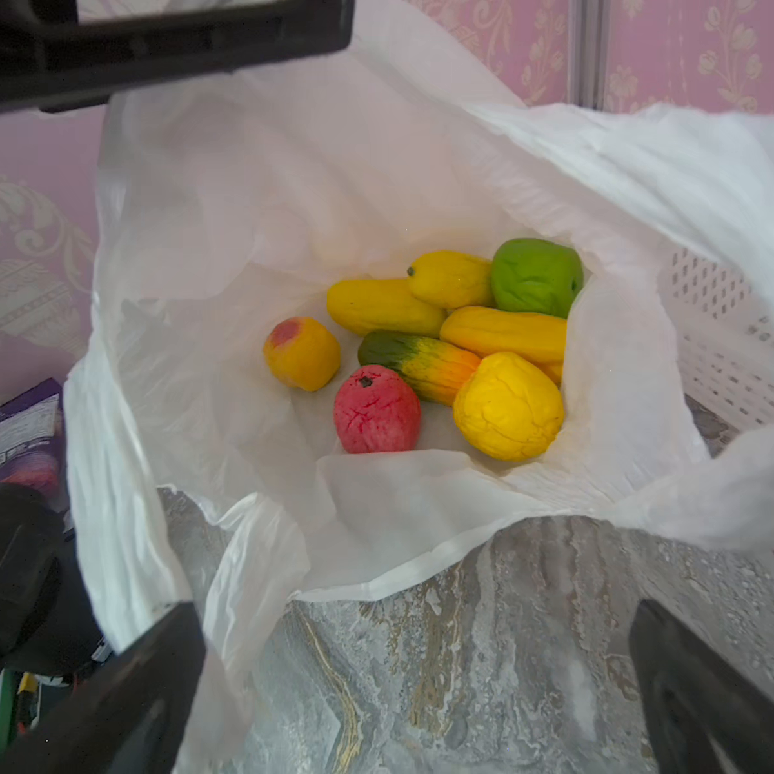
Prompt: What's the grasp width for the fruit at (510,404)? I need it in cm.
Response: 6.7 cm

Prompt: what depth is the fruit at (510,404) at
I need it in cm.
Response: 28.9 cm

